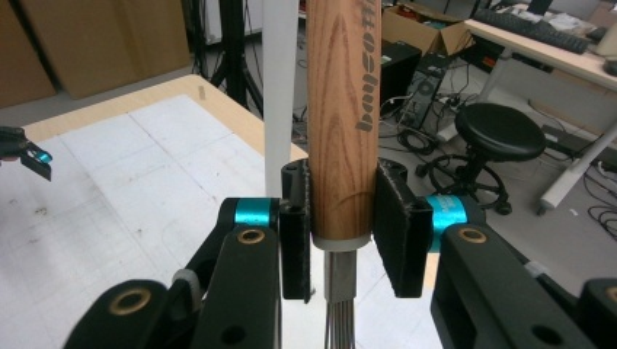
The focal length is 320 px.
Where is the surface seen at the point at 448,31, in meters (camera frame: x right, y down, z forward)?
(1.055, -1.071, 2.356)

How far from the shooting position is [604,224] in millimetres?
1474

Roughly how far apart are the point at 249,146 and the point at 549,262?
1.357m

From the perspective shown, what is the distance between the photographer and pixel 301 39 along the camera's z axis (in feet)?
8.615

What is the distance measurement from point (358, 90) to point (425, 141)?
1794mm

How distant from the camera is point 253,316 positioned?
0.048 metres

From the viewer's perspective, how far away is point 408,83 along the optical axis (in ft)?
5.978

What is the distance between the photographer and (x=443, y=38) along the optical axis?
7.652 ft

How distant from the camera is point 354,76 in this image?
9.1 centimetres

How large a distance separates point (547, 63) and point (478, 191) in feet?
1.912

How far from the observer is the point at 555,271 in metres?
1.266

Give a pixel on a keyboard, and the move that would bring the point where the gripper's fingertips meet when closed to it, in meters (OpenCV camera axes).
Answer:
(540, 29), offset (0.983, -0.623, 1.226)

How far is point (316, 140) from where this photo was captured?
9.8cm

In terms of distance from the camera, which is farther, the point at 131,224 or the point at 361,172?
the point at 131,224

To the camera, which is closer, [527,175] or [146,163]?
[146,163]

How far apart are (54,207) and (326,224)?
0.550m

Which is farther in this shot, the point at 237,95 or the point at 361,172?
the point at 237,95

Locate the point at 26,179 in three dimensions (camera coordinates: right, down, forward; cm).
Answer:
(-46.0, 0.9, 51.3)

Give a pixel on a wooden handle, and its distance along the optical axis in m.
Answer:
(342,118), 0.092 m
